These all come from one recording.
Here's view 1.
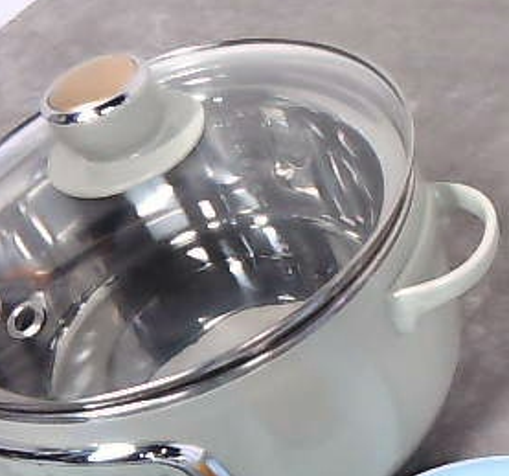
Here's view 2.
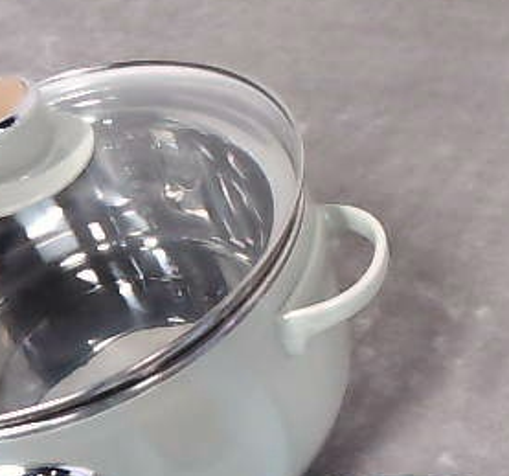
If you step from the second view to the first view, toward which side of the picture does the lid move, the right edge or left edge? right edge
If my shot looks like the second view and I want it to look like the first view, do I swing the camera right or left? left
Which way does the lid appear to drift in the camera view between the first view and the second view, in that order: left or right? left
